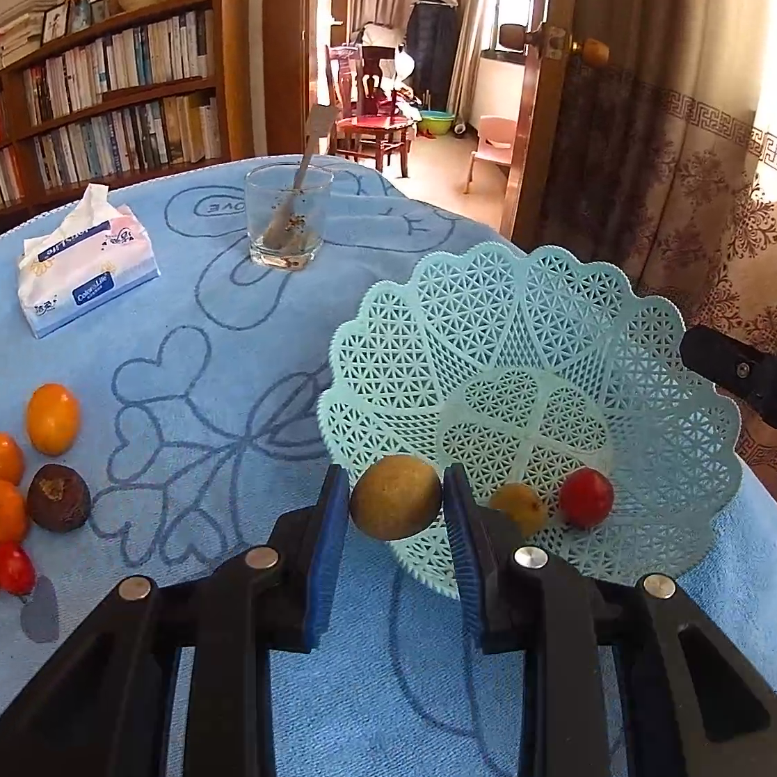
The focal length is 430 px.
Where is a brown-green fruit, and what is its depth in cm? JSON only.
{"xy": [395, 497], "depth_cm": 11.7}
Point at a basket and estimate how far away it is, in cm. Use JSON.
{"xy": [644, 353], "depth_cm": 23.0}
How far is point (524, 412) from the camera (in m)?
0.238
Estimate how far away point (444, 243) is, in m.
0.366
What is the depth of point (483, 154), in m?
2.537
